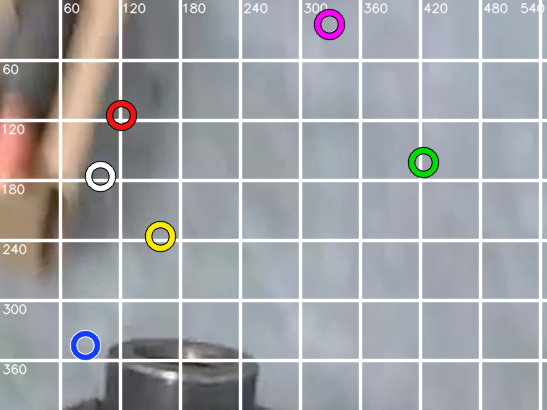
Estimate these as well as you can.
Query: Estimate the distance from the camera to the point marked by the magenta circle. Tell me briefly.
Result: It's about 30.1 centimeters away.
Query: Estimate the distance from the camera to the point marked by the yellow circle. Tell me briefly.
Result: About 23.7 centimeters.
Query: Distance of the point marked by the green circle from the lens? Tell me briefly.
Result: Looks like 27.1 centimeters.
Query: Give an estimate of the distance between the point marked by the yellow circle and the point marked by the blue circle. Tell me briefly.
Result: It comes to 3.7 centimeters.
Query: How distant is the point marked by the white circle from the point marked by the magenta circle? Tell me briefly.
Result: Roughly 9.7 centimeters in a straight line.
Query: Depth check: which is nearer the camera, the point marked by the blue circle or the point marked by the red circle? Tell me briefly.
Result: It's the point marked by the blue circle.
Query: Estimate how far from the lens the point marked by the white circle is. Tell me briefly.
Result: It's about 24.2 centimeters away.
